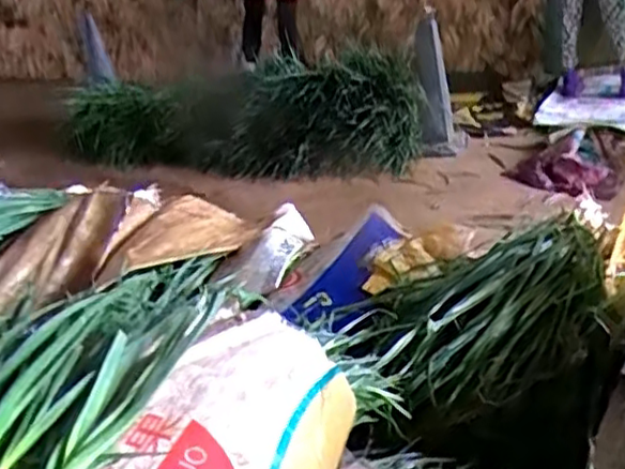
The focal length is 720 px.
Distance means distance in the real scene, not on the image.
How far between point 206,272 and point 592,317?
688 mm

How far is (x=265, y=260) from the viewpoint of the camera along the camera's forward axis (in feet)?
4.179

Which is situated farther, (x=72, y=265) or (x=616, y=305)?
(x=72, y=265)

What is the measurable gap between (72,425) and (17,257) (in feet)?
2.668

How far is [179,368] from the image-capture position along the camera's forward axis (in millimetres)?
723

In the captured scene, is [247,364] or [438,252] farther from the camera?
[438,252]

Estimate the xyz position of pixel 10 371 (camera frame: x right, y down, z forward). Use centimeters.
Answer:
(-26.9, 12.2, 65.5)

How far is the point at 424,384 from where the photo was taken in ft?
3.287

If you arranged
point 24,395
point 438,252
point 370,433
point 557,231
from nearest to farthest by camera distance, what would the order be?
point 24,395
point 370,433
point 557,231
point 438,252

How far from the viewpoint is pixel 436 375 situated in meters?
1.010

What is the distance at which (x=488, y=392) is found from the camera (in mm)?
995

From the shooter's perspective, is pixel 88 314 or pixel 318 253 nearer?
pixel 88 314

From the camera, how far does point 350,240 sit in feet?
4.499

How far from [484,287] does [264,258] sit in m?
0.399

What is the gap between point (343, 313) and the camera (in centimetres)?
114.7

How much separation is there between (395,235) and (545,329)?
435mm

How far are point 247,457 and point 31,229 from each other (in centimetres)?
92.7

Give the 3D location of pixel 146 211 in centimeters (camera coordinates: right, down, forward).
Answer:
(-34.6, -4.8, 151.5)

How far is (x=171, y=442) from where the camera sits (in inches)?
25.04

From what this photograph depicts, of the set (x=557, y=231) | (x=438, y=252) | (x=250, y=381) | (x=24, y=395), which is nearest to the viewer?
(x=24, y=395)

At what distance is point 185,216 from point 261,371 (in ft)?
2.614

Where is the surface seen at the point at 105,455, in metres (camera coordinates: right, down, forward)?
(-0.169, 0.181, 0.596)

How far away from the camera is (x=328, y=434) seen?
0.754 m
